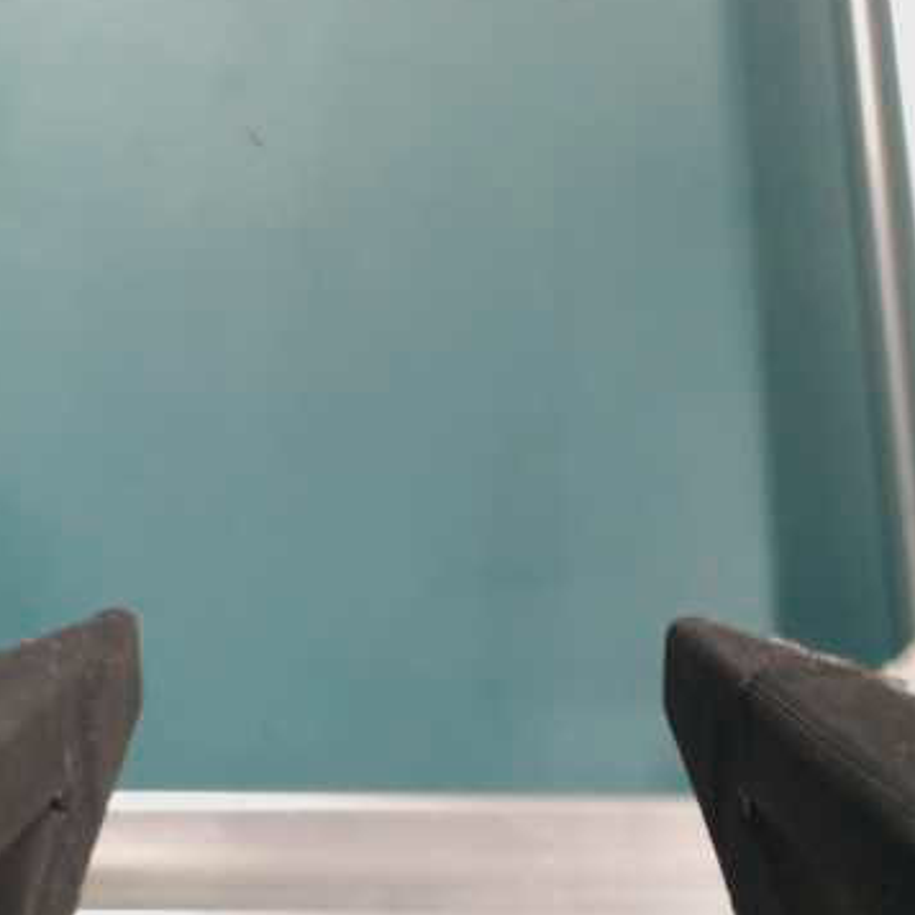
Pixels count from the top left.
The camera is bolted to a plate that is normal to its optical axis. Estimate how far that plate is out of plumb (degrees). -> 65
